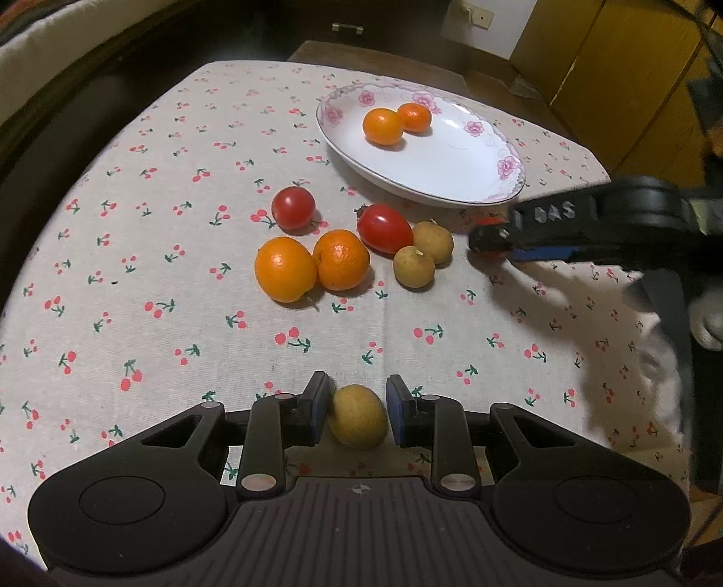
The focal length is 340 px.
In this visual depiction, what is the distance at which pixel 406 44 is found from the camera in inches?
32.39

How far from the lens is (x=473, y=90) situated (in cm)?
106.4

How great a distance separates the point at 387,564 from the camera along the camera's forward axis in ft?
0.134

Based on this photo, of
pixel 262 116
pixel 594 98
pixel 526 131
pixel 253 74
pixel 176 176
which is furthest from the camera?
pixel 594 98

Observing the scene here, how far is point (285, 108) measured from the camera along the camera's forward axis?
0.299 meters

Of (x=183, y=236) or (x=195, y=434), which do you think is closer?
(x=195, y=434)

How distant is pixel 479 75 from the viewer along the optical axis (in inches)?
46.43

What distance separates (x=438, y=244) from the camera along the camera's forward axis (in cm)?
21.5

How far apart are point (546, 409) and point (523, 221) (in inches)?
4.99

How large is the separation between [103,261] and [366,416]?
193mm

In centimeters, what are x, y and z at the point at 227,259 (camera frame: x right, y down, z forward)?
(-8.3, -2.9, 19.9)

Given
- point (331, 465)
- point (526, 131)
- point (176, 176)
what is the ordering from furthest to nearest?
1. point (526, 131)
2. point (176, 176)
3. point (331, 465)

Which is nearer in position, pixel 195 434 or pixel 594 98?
pixel 195 434

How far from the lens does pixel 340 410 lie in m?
0.143

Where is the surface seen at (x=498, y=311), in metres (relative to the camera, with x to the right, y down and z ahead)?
(0.097, 0.004, 0.224)

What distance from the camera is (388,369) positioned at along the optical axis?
0.187 metres

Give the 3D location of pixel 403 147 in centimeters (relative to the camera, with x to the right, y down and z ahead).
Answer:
(3.9, -14.5, 28.5)

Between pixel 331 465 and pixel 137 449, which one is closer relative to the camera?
pixel 137 449

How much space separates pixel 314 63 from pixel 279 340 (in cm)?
42.8

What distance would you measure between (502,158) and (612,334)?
19.3 cm

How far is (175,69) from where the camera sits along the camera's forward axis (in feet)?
1.260

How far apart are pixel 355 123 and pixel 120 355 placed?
268 mm

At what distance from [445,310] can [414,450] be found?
0.301 feet
